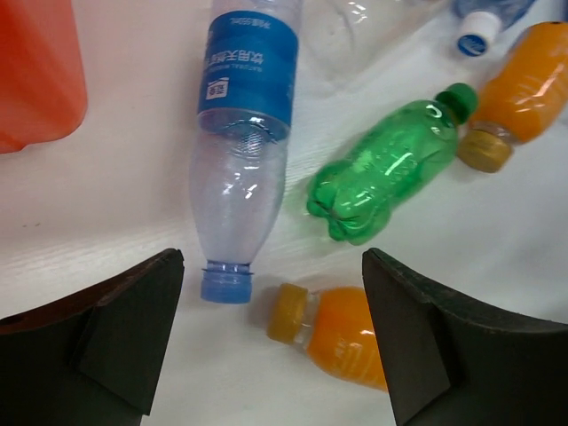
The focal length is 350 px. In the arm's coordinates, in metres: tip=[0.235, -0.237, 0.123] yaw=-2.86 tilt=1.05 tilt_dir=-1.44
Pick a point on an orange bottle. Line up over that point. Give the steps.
Orange bottle: pixel (328, 323)
Where the gripper would land: (248, 259)
Gap right in the picture ≈ 0.051 m
Gap up in the picture ≈ -0.041 m
Picture right, in the arm's axes = (cos(yaw), sin(yaw)) = (cos(-2.86), sin(-2.86)) = (-0.961, -0.278)
Picture up, in the arm's axes = (-sin(yaw), cos(yaw)) = (0.278, -0.961)
Move = gap right · picture right + gap up · picture up = 0.051 · (-0.961, -0.278) + (-0.041) · (0.278, -0.961) = (-0.060, 0.025) m
Goal = tip + move = (0.235, -0.237) + (-0.060, 0.025) = (0.175, -0.212) m
Distance to move = √((-0.060)² + 0.025²) = 0.065 m
Lined up before moving (within 0.02 m)? 0.065 ≥ 0.02, so no
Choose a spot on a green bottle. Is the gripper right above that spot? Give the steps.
Green bottle: pixel (356, 191)
Where the gripper would land: (248, 259)
Gap right in the picture ≈ 0.069 m
Gap up in the picture ≈ 0.044 m
Picture right, in the arm's axes = (cos(yaw), sin(yaw)) = (cos(-2.86), sin(-2.86)) = (-0.961, -0.278)
Picture up, in the arm's axes = (-sin(yaw), cos(yaw)) = (0.278, -0.961)
Move = gap right · picture right + gap up · picture up = 0.069 · (-0.961, -0.278) + 0.044 · (0.278, -0.961) = (-0.054, -0.061) m
Goal = tip + move = (0.235, -0.237) + (-0.054, -0.061) = (0.181, -0.298) m
Distance to move = √((-0.054)² + (-0.061)²) = 0.081 m
Lined up (within 0.02 m)? 0.081 ≥ 0.02, so no
